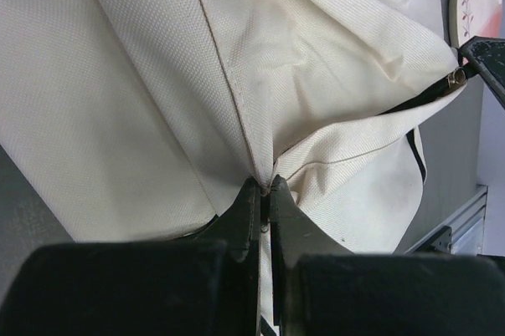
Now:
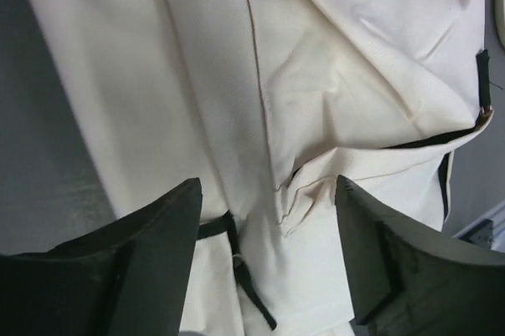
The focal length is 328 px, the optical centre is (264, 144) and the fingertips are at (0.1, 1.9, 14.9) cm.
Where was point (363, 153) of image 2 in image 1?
[353, 125]
